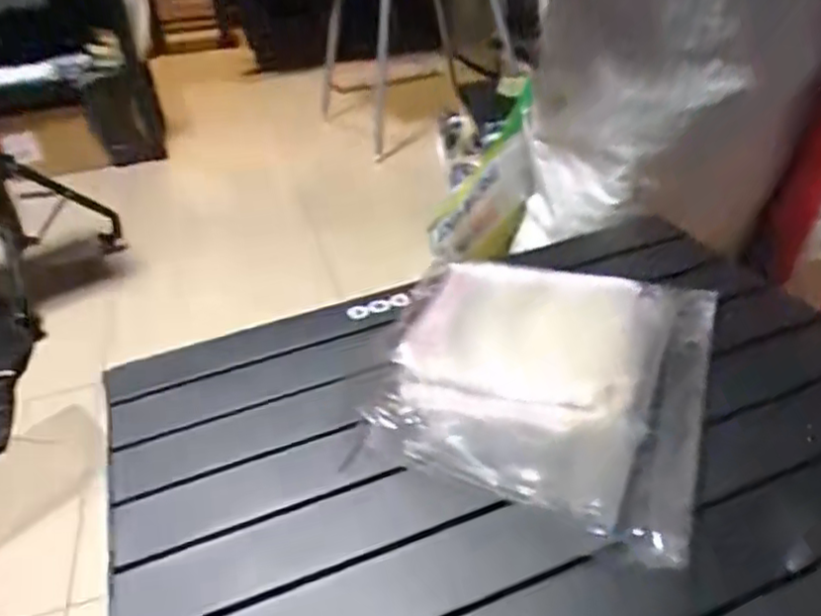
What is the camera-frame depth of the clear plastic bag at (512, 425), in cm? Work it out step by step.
Edges: (362, 411), (699, 464)
Physical span parallel to the image plane ≈ 27.0 cm
Apparent span = √((699 − 362)² + (464 − 411)²) = 341 px
Focal length ≈ 680 px
Distance = focal length × physical span ÷ apparent span = 680 × 27.0 ÷ 341 = 53.8 cm
